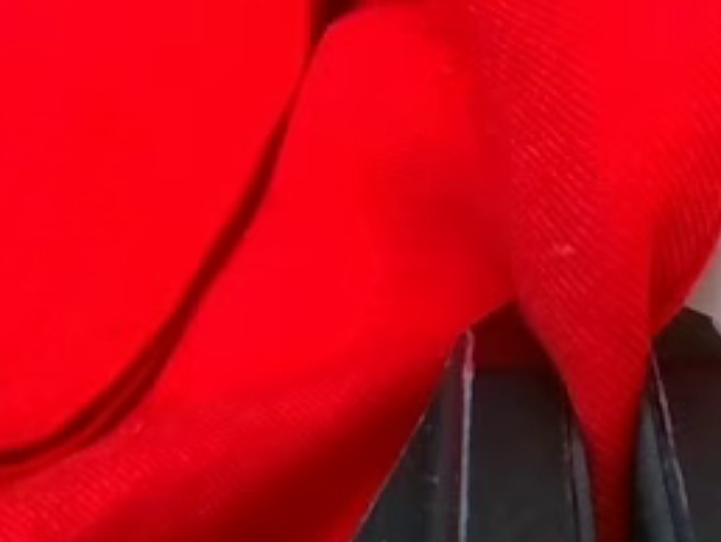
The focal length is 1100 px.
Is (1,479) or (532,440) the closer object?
(532,440)

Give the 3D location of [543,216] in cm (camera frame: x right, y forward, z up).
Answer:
(1.2, 7.3, 0.4)

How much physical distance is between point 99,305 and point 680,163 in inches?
2.97

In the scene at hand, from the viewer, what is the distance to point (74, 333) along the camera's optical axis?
129 mm

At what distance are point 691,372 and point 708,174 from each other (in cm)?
1.6

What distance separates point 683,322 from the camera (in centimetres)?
7.5

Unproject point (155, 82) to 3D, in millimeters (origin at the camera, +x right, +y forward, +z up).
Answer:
(-25, 136, 23)

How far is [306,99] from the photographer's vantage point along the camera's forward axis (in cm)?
11.7

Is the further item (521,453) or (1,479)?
(1,479)

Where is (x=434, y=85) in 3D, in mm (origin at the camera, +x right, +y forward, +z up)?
(7, 101, 17)

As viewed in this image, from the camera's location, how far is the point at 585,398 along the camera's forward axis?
70 millimetres

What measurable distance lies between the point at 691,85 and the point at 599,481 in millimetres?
28

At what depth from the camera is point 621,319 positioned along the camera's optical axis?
0.231 ft

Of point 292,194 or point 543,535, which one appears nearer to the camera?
point 543,535

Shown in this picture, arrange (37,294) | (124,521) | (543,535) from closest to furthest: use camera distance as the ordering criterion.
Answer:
(543,535)
(124,521)
(37,294)

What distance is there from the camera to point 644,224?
72 mm

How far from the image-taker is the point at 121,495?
94 mm

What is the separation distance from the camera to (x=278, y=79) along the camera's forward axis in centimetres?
12.3

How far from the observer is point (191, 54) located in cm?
13.2

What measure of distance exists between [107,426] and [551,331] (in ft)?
0.205

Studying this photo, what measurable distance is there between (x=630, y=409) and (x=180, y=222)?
0.227 ft

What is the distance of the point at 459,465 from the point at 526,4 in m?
0.033

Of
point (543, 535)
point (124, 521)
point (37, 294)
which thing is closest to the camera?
point (543, 535)
